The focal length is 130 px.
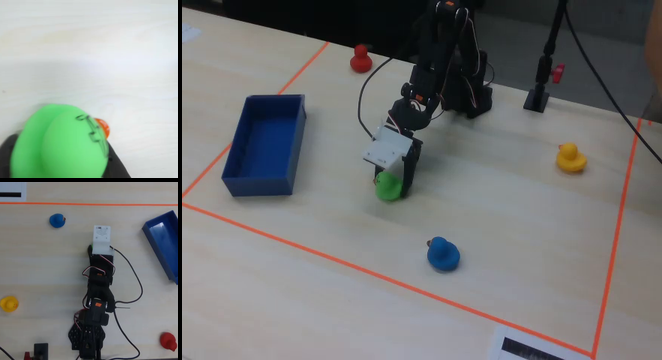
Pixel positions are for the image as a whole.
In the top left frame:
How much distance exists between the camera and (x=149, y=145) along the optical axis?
0.386 feet

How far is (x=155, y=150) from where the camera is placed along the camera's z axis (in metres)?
0.118

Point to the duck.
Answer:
(60, 148)

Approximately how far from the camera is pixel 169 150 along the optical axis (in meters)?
0.121

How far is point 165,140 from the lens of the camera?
123mm

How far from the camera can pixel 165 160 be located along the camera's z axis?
117mm
